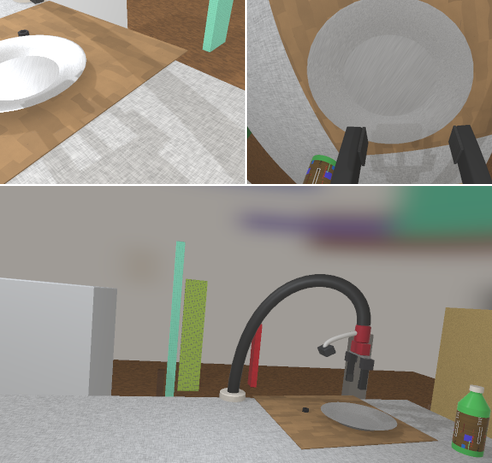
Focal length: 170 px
- What's the camera depth reading for the plate seen at x=390, y=69? (in cm)
- 21.5 centimeters.
- What's the camera depth reading for the bottle seen at x=317, y=177? (in cm)
- 31.1 centimeters.
- What's the camera depth reading for the spot at x=426, y=161? (in cm)
- 33.2 centimeters.
- What's the camera depth reading for the spot at x=462, y=13? (in cm)
- 16.4 centimeters.
- What's the camera depth reading for the spot at x=403, y=138? (in cm)
- 26.3 centimeters.
- What's the camera depth reading for the spot at x=449, y=155? (in cm)
- 31.5 centimeters.
- Who's farther from the camera here, the spot at x=431, y=167 or the spot at x=339, y=123?
- The spot at x=431, y=167.
